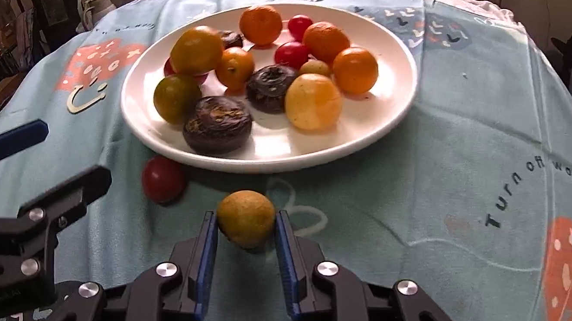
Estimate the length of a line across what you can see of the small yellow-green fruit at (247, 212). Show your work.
Physical span ≈ 2.7 cm
Edges: (231, 241), (260, 193)
Apparent span = √((260 - 231)² + (241 - 193)²) = 56 px
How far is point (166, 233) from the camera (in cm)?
15.4
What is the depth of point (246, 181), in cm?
16.6
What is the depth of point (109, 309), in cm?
6.1
